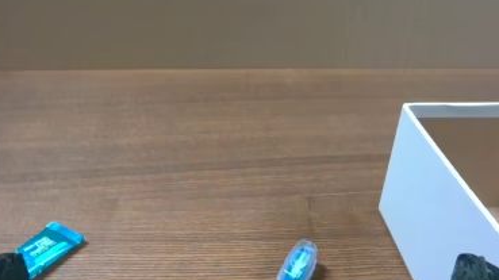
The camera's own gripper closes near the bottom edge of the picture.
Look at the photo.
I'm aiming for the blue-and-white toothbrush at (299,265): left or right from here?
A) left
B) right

B

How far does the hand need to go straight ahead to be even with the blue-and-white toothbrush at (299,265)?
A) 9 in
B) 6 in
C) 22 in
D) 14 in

B

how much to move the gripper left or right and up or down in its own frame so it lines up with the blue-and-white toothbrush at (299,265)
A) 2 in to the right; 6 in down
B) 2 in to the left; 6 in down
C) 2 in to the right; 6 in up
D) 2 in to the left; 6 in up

A

